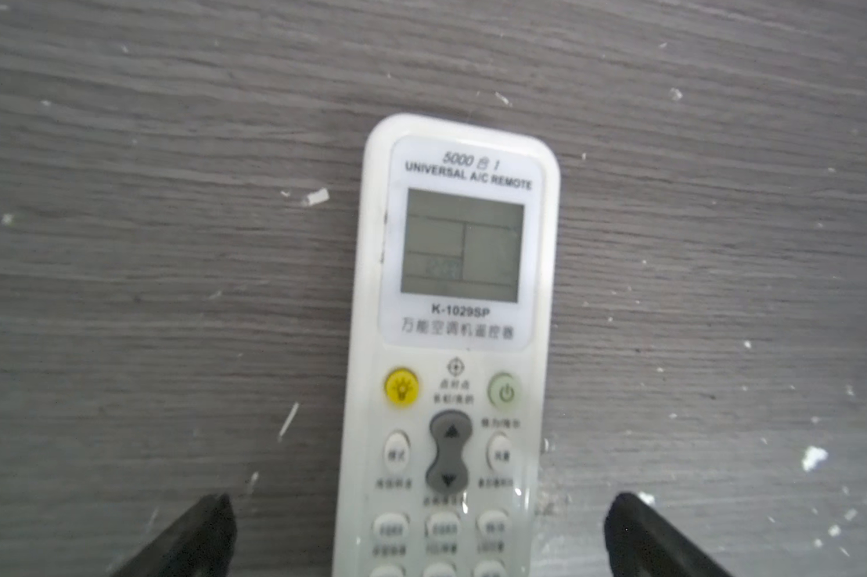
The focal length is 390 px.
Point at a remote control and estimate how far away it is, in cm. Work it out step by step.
Location: (446, 355)
Endpoints: (347, 385), (543, 400)
Size in pixels = √((543 − 347)² + (400 − 385)²) = 197 px
Actual size ≈ 5.0 cm
Distance = focal length × actual size / size in pixels = 390 × 5.0 / 197 = 9.9 cm
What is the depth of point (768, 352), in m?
0.137
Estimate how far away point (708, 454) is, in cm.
13.3
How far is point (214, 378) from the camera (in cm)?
10.3
